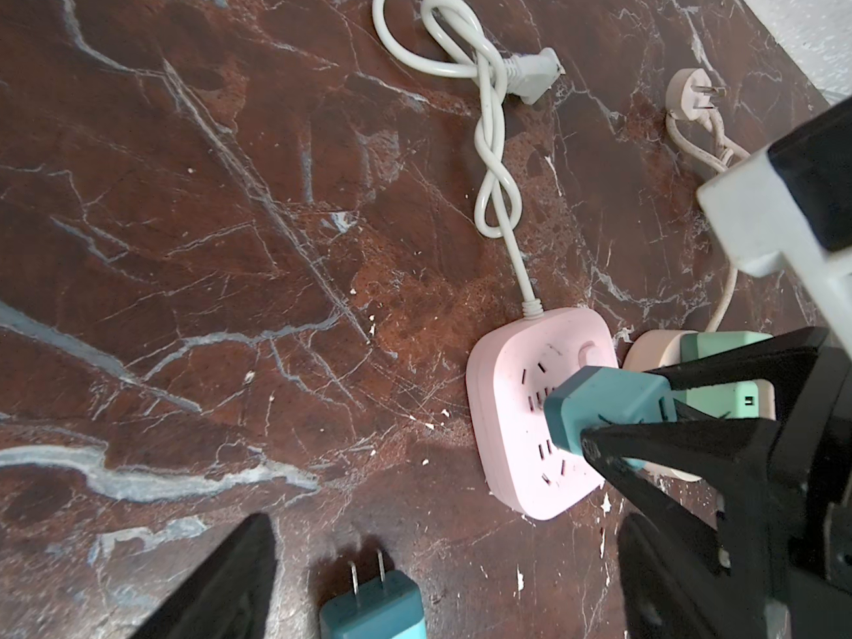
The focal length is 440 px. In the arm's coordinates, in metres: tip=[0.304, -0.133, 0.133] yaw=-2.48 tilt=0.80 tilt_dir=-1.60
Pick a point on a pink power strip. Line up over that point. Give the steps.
Pink power strip: pixel (528, 355)
Where the gripper would land: (292, 442)
Error right in the picture ~ 0.111 m
Error up in the picture ~ 0.035 m
Picture right, in the arm's axes = (cos(yaw), sin(yaw)) = (cos(-2.48), sin(-2.48)) = (-0.789, -0.614)
Picture up, in the arm's axes = (-sin(yaw), cos(yaw)) = (0.614, -0.789)
Move = error right * picture right + error up * picture up = 0.111 * (-0.789, -0.614) + 0.035 * (0.614, -0.789) = (-0.066, -0.096) m
New position = tip + move = (0.304, -0.133) + (-0.066, -0.096) = (0.238, -0.229) m
Length of the move = sqrt((-0.066)**2 + (-0.096)**2) = 0.116 m
Already lined up (within 0.02 m)? 0.116 >= 0.02, so no
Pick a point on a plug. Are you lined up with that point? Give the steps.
Plug: pixel (533, 70)
Where the gripper would land: (292, 442)
Error right in the picture ~ 0.119 m
Error up in the picture ~ 0.189 m
Picture right, in the arm's axes = (cos(yaw), sin(yaw)) = (cos(-2.48), sin(-2.48)) = (-0.789, -0.614)
Picture up, in the arm's axes = (-sin(yaw), cos(yaw)) = (0.614, -0.789)
Move = error right * picture right + error up * picture up = 0.119 * (-0.789, -0.614) + 0.189 * (0.614, -0.789) = (0.022, -0.222) m
New position = tip + move = (0.304, -0.133) + (0.022, -0.222) = (0.326, -0.355) m
Length of the move = sqrt(0.022**2 + (-0.222)**2) = 0.223 m
Lined up (within 0.02 m)? 0.223 >= 0.02, so no
